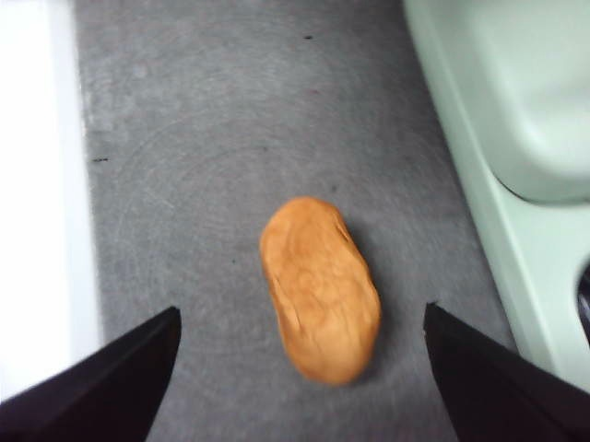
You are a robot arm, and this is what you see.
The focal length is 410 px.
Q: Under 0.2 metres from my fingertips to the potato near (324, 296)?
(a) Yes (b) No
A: a
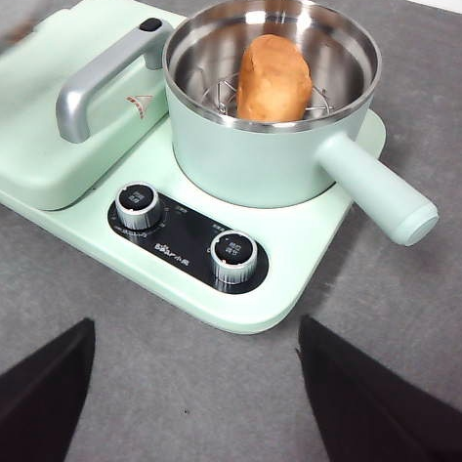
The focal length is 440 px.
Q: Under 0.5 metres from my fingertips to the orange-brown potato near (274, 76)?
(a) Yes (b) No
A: a
